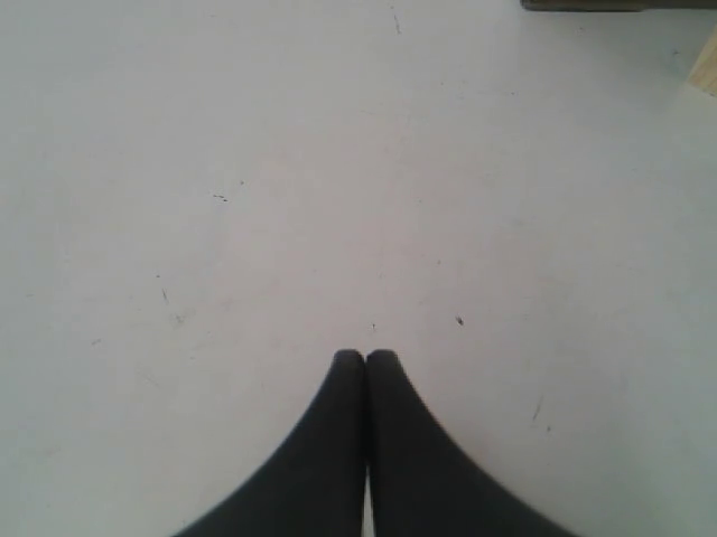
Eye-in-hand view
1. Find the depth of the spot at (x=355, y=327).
Approx. 9.6 inches
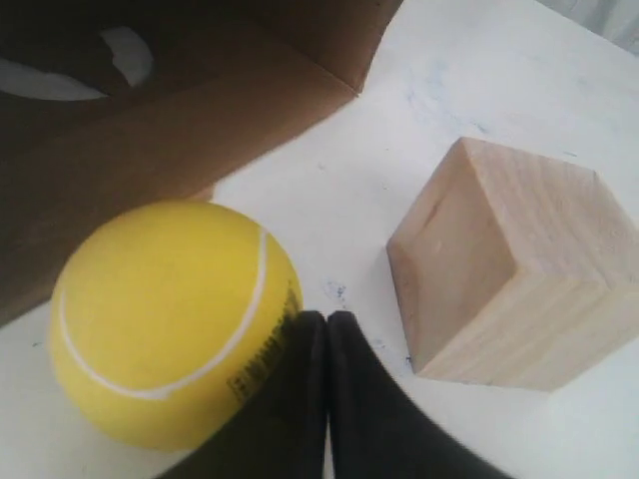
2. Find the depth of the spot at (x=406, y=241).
Approx. 7.6 inches
